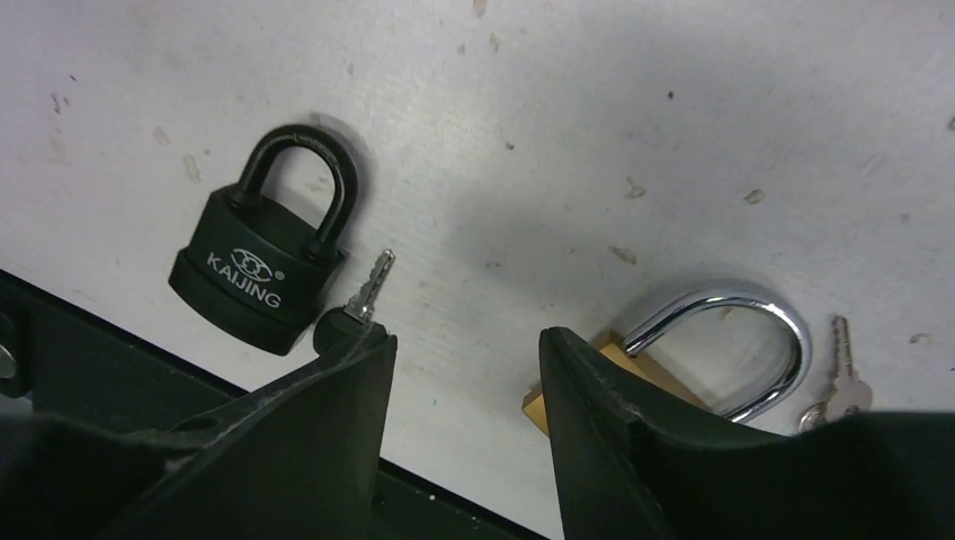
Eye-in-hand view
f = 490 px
(1) If the gripper slid straight sideways into the small key located at (x=342, y=320), which side of the small key located at (x=342, y=320), as the camera sees it, would not take the hit, left or right?
(1) left
(2) right
Solution: (1) left
(2) To slide the black padlock to the nearest side edge of the photo, which way should it move, right or left?
(1) right
(2) left
Solution: (2) left
(3) Is the black padlock closer to the left or right edge of the photo?
(1) left
(2) right
Solution: (1) left
